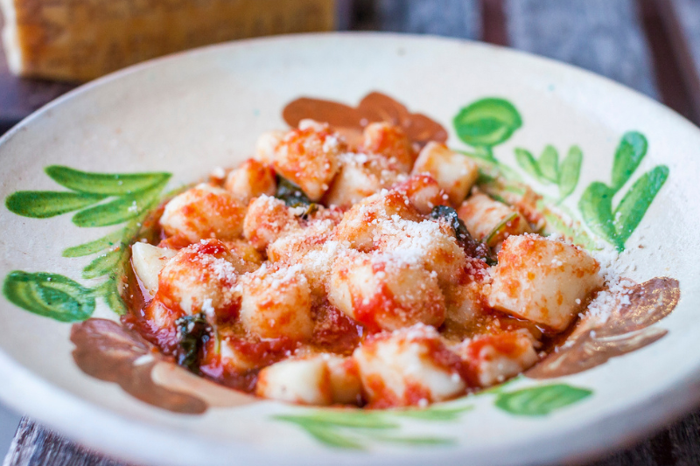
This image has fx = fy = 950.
(1) From the basil leaf seen at (192, 339), how far is the food on plate seen at (356, 274) in millimetres? Roughly is fine.
Solution: ~54 millimeters.
(2) How long does the food on plate measure from end to end in millimetres? Roughly is fine.
Solution: ~149 millimeters.
(3) How far is the basil leaf seen at (192, 339) from where the picture was taken in millimetres? Roughly is fine.
Solution: ~289 millimeters.
